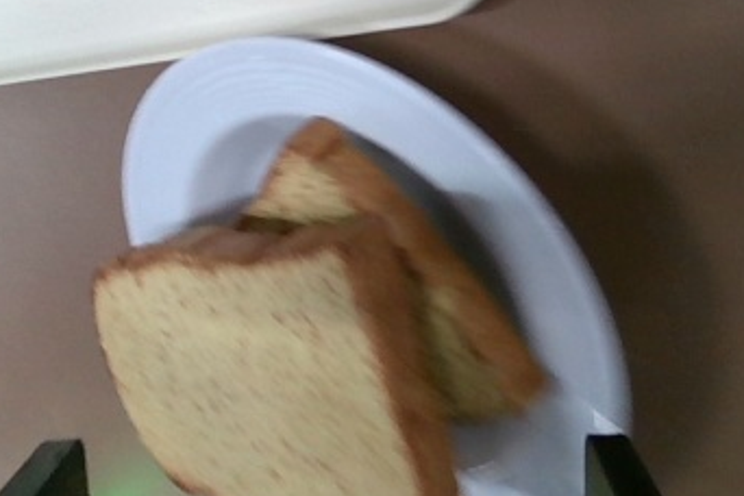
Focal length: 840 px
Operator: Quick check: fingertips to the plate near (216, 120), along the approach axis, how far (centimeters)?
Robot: 15.3 centimeters or so.
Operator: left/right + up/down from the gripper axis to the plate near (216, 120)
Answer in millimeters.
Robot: It's 53 millimeters left and 51 millimeters up in the gripper's frame.
